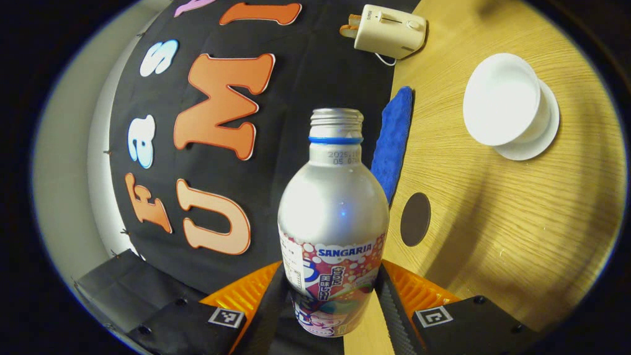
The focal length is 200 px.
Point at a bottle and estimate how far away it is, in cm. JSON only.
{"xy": [334, 214], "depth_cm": 8.6}
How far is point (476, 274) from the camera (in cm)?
13.1
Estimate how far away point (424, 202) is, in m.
0.274
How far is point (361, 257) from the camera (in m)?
0.092
